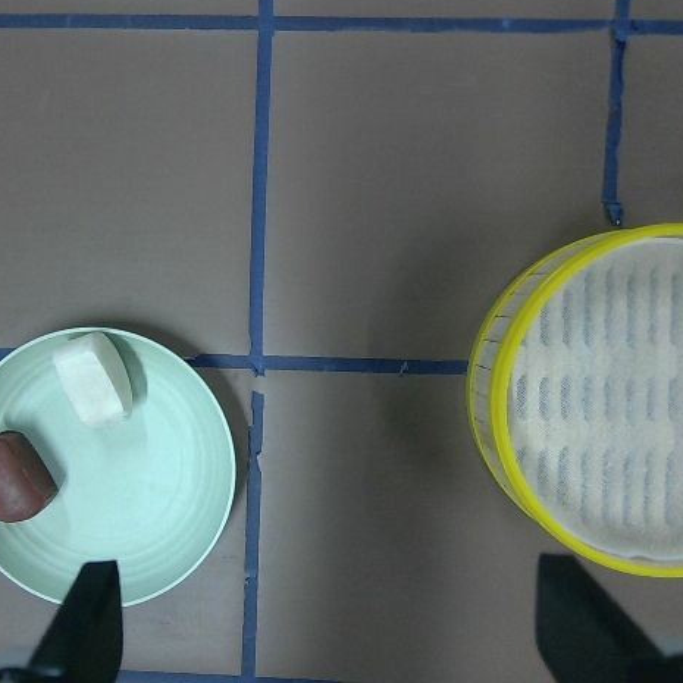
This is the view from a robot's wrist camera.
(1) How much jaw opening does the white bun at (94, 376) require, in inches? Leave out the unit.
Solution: 1.8
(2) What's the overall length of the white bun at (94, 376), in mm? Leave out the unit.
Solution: 64
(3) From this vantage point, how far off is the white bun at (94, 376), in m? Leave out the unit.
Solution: 0.468
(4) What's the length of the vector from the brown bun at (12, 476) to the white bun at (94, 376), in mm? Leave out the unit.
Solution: 90
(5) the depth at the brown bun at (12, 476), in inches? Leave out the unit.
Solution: 18.5
